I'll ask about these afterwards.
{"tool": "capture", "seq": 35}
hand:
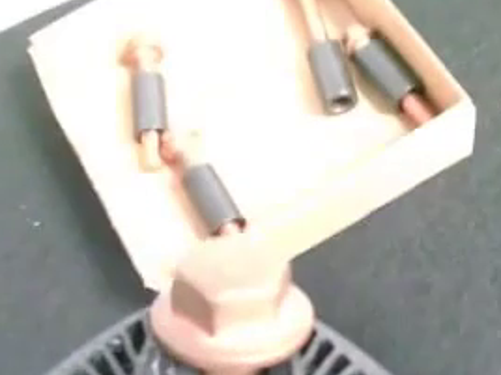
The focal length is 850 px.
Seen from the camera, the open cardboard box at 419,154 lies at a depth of 35 centimetres.
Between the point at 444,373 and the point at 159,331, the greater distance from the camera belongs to the point at 444,373.
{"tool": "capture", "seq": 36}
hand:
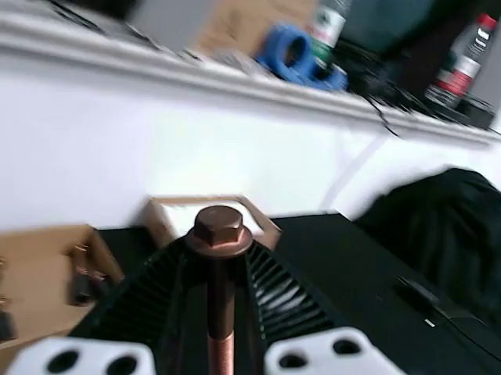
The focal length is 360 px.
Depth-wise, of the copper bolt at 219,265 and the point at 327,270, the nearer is the copper bolt at 219,265.
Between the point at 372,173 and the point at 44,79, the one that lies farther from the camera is the point at 372,173.
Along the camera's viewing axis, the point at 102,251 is 42 centimetres out.
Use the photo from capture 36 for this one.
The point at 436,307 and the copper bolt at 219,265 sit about 60 centimetres from each other.
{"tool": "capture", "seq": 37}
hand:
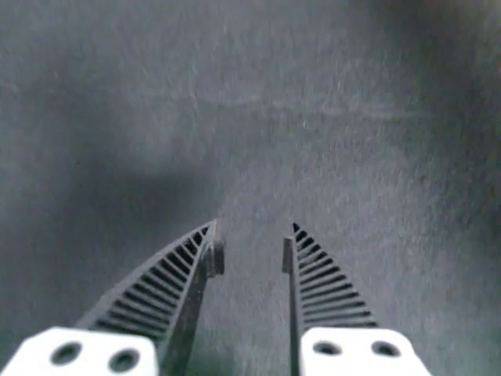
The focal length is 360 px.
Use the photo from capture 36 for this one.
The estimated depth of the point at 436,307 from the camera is 59 centimetres.
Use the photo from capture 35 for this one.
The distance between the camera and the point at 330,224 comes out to 36 centimetres.
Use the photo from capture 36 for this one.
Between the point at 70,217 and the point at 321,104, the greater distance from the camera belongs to the point at 321,104.
